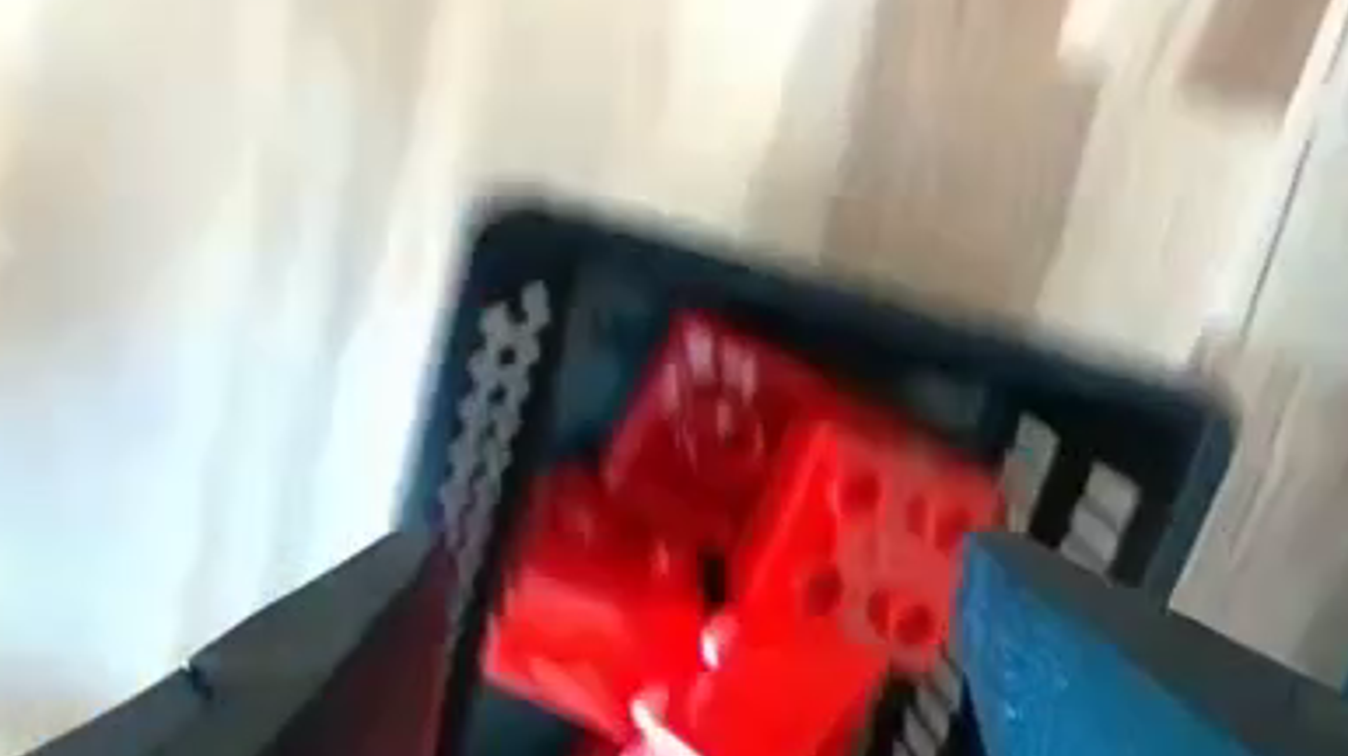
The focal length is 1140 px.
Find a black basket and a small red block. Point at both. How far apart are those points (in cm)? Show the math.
Black basket: at (1097, 435), depth ≈ 18.4 cm
Small red block: at (726, 397), depth ≈ 19.7 cm
Offset across the image ≈ 5.9 cm
Depth offset = 19.7 − 18.4 = 1.3 cm
Straight-line distance = √(offset across the image² + depth offset²) = √(5.9² + 1.3²) = 6.0 cm
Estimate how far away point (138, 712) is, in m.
0.07
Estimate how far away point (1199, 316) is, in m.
0.21
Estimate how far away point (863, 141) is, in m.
0.20
